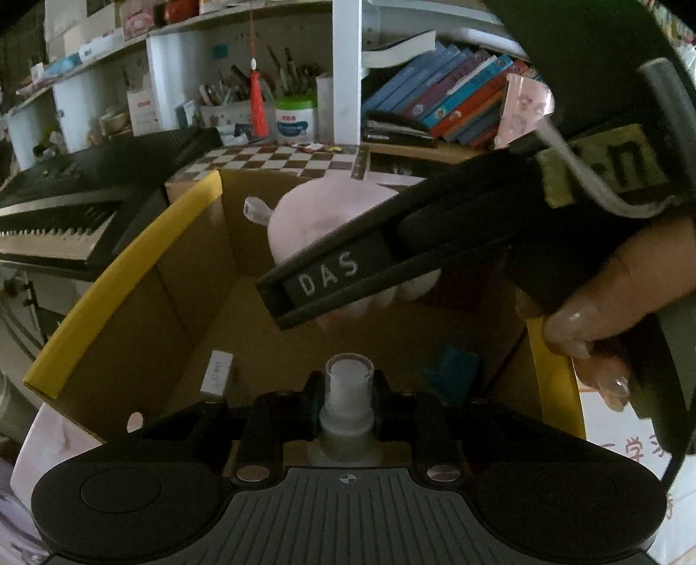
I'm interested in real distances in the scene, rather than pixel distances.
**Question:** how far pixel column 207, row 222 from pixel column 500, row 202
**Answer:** 23.0 cm

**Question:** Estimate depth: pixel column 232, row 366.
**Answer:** 18.4 cm

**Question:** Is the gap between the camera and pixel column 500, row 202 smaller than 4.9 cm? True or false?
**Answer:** False

